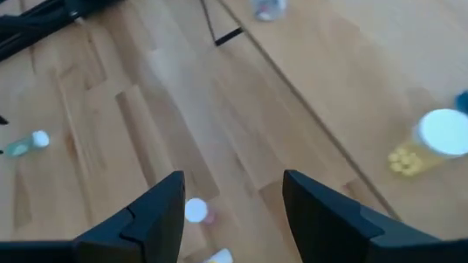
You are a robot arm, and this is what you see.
### What's the hand-relative offset to the white cap near 447,128? No need to be exact.
Move 116 mm right, 5 mm up and 46 mm forward.

